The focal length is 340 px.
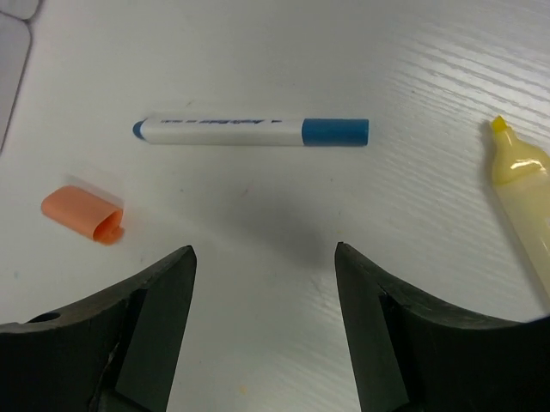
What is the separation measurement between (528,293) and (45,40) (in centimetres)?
28.2

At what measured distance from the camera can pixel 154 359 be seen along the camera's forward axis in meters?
0.10

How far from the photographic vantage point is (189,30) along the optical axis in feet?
0.56

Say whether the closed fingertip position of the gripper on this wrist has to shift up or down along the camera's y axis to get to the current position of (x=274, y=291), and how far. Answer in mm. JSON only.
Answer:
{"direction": "down", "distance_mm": 26}

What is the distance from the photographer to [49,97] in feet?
0.64

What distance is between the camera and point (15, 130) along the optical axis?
0.20m

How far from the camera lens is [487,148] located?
148mm

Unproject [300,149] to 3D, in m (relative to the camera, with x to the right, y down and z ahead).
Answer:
(0.012, -0.029, 0.168)

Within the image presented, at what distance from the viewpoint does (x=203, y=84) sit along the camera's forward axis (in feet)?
0.57

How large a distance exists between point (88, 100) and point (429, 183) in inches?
7.37

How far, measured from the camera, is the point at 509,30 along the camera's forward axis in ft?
0.45

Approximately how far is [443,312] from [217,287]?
0.458 ft

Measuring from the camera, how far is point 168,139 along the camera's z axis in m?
0.18

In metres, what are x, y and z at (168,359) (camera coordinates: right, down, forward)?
(-0.036, 0.050, 0.112)

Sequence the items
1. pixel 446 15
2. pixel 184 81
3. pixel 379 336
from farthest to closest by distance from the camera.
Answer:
1. pixel 184 81
2. pixel 446 15
3. pixel 379 336

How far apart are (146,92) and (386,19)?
0.408 ft

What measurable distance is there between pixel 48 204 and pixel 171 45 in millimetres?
111

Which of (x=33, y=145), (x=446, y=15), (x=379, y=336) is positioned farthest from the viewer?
(x=33, y=145)

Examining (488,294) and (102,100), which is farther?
(102,100)

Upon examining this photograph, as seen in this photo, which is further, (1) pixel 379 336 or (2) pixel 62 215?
(2) pixel 62 215

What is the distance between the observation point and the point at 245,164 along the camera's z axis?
17.6 cm

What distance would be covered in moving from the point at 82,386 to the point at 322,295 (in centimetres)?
13.1

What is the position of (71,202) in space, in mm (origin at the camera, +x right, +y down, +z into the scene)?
(-117, -3, 192)

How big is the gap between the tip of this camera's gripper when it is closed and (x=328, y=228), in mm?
40

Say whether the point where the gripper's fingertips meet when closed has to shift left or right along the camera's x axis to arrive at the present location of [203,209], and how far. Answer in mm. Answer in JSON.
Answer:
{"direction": "left", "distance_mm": 35}

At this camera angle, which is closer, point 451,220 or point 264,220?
point 451,220

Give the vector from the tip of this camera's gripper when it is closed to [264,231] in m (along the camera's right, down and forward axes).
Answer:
(-0.001, -0.007, 0.031)
